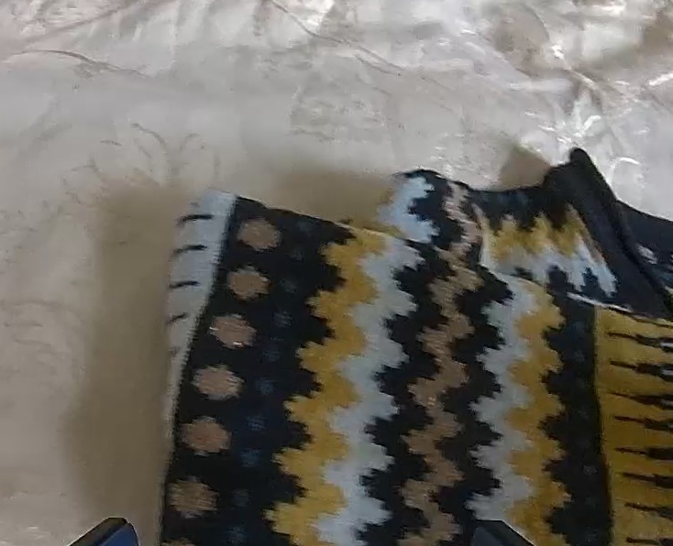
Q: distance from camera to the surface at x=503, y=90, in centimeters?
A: 35.7 cm.
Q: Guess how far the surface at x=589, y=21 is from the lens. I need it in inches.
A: 17.1 in.
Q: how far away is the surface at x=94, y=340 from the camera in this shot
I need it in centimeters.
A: 22.8 cm.
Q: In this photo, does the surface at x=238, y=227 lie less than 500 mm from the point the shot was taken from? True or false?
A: True.
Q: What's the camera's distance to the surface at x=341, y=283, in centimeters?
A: 22.3 cm.
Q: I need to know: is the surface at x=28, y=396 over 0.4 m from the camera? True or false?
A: False.
